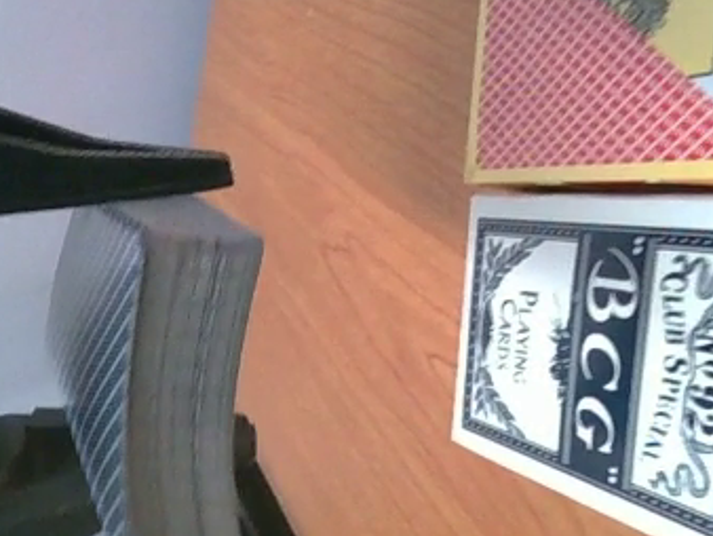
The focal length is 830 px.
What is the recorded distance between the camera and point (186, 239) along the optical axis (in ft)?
0.38

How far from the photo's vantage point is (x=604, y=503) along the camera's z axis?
16.6 centimetres

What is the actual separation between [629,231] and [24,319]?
18.83 inches

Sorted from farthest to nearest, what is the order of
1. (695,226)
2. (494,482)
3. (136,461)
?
(494,482) > (695,226) > (136,461)

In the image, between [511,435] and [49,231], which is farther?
[49,231]

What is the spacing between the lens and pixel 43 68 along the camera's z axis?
0.48m

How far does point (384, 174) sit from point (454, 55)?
0.163ft

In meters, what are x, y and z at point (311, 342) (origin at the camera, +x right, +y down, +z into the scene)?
(-0.019, 0.031, 0.337)

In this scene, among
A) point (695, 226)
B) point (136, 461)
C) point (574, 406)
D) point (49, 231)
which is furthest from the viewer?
point (49, 231)

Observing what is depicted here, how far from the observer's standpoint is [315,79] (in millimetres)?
339

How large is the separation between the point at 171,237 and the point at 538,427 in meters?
0.10

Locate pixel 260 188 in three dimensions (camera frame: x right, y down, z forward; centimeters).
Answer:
(-4.5, -3.6, 38.8)

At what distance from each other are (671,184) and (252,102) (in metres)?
0.27

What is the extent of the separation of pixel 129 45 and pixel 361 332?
28.7cm

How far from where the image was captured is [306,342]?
33.9 cm

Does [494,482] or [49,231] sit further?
[49,231]

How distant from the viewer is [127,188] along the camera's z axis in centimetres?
16.0

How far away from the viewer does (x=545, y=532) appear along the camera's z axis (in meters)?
0.21

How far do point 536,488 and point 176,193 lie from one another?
12.0 cm

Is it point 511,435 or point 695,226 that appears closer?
point 695,226

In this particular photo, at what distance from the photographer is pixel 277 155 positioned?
1.215 ft

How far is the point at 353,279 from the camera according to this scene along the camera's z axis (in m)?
0.30

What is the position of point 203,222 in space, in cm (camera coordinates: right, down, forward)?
(-2.4, -0.7, 13.0)
